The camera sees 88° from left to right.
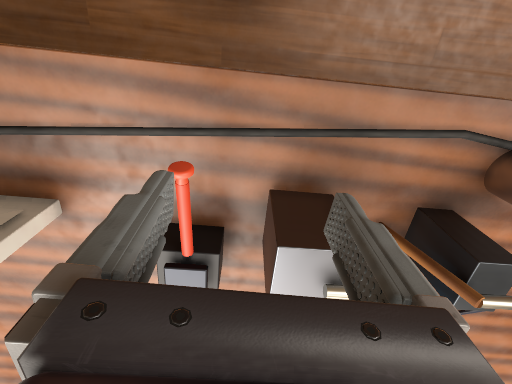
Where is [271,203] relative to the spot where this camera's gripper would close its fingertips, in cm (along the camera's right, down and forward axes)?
(2.3, 0.9, 21.1)

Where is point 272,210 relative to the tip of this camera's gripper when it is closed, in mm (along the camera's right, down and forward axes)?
(23, 18, 194)

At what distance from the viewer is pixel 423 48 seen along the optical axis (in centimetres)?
101.4

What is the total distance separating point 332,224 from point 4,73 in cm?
43.0

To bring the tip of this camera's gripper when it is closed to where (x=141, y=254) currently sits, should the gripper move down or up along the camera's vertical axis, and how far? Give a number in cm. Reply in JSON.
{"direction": "down", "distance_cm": 1.8}

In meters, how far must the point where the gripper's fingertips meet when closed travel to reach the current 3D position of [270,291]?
0.191

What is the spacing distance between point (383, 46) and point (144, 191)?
46.42 inches

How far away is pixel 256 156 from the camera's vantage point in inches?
15.00

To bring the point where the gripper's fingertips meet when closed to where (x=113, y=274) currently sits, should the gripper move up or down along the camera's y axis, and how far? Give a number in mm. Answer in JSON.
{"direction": "down", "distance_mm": 18}

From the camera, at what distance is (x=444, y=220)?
0.390 metres

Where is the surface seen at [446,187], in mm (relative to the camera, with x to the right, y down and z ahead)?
(295, -7, 408)

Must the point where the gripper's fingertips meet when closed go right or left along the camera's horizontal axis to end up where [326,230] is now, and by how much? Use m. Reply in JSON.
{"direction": "right", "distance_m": 0.043}

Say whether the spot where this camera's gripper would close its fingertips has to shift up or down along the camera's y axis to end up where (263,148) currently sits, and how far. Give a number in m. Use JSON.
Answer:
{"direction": "up", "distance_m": 0.068}

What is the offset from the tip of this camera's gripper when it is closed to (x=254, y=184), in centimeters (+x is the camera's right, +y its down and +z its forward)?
(-0.1, -1.8, 24.7)

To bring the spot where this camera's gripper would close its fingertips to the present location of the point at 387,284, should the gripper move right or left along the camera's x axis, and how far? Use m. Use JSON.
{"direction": "right", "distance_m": 0.047}

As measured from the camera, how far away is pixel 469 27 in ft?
3.233

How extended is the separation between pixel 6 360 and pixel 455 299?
0.875 m

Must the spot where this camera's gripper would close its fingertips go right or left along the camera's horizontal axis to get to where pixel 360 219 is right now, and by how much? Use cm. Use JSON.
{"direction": "right", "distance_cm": 5.1}

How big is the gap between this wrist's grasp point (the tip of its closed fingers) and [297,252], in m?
0.150

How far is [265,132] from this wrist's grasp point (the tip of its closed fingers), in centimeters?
22.3
